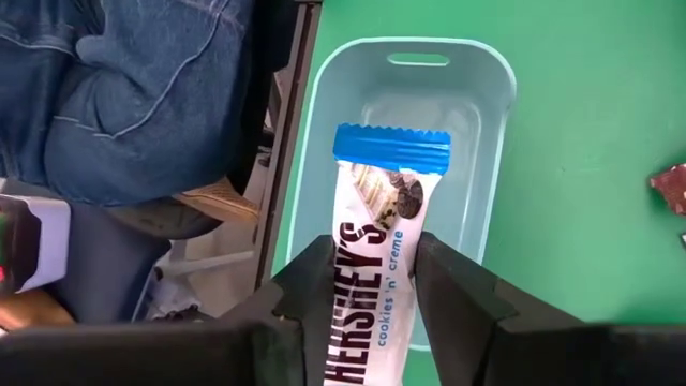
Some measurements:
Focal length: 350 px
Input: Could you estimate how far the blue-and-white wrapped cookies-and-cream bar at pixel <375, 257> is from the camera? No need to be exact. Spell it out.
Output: Ten centimetres.
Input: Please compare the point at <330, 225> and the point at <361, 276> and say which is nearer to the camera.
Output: The point at <361, 276>.
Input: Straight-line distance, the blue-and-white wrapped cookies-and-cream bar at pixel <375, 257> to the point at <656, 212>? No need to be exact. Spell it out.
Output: Eighteen centimetres.
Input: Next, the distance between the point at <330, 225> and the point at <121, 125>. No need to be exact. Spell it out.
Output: Twenty-one centimetres.
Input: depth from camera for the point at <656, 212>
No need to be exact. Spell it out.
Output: Nineteen centimetres.
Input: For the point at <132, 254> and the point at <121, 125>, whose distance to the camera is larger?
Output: The point at <132, 254>.
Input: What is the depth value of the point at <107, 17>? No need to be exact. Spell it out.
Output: Thirty centimetres.
